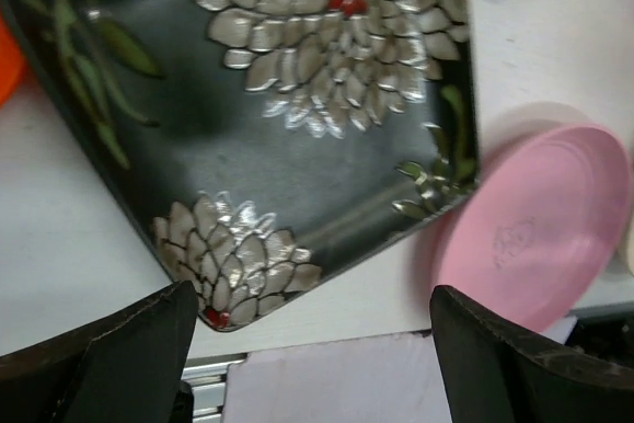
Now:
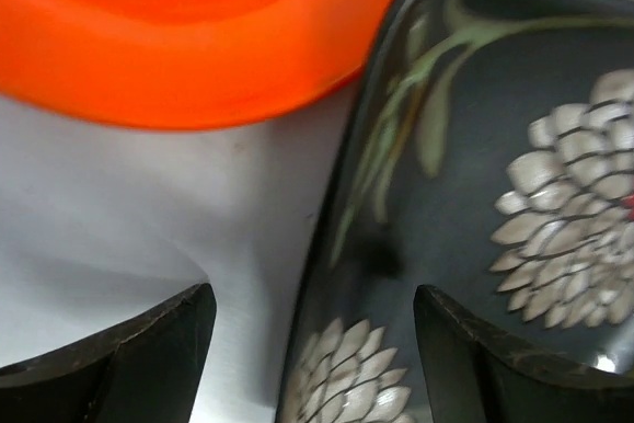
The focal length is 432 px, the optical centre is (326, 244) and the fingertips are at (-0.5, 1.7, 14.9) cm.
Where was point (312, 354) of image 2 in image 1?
[171, 233]
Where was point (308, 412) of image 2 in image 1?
[209, 276]
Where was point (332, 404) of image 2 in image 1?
[230, 264]
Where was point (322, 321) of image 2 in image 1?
[163, 208]
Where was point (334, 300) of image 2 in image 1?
[160, 190]
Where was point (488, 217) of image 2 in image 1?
[230, 76]
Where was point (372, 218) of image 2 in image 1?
[137, 122]
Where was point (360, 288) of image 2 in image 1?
[176, 174]
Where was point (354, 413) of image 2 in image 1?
[254, 264]
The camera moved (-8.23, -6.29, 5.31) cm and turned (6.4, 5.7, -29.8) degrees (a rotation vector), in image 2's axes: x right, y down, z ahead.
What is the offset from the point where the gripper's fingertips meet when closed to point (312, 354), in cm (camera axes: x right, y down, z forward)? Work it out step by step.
Match in image 1: (171, 233)
Lens distortion: small
With the camera's turn undone = (171, 233) rotated by (-6.4, -5.7, 29.8) degrees = (139, 190)
Disparity in x = 139 − 312 = -173 px
Pixels from centre = 139 − 326 = -187 px
Depth = (focal length × move right − pixels from centre × move ahead) ÷ disparity = (432 × (-8.23) − (-187) × 5.31) ÷ (-173) = (-3555.36 − (-992.97)) ÷ (-173) = -2562.39 ÷ (-173) = 14.8 cm
Right of the camera = (x − centre x) × depth ÷ focal length = (312 − 326) × 14.8 ÷ 432 = -0.5 cm
Down from the camera = (y − centre y) × depth ÷ focal length = (354 − 244) × 14.8 ÷ 432 = 3.8 cm
From the fingertips = (right, down, depth) − fingertips = (-0.5, 3.8, 14.8) − (-0.5, 1.7, 14.9) = (0.0, 2.1, -0.1) cm
Between the fingers? maybe
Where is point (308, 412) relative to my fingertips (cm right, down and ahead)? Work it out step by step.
Match in image 1: (209, 276)
Lens distortion: small
With the camera's turn undone = (209, 276) rotated by (-6.4, -5.7, 29.8) degrees = (149, 248)
Disparity in y = 248 − 412 = -164 px
Pixels from centre = 248 − 244 = 4 px
Depth = (focal length × move down − pixels from centre × move ahead) ÷ disparity = (432 × (-6.29) − 4 × 5.31) ÷ (-164) = (-2717.28 − 21.24) ÷ (-164) = -2738.52 ÷ (-164) = 16.7 cm
Right of the camera = (x − centre x) × depth ÷ focal length = (308 − 326) × 16.7 ÷ 432 = -0.7 cm
Down from the camera = (y − centre y) × depth ÷ focal length = (412 − 244) × 16.7 ÷ 432 = 6.5 cm
From the fingertips = (right, down, depth) − fingertips = (-0.7, 6.5, 16.7) − (-0.5, 1.7, 14.9) = (-0.2, 4.8, 1.8) cm
Between the fingers? no
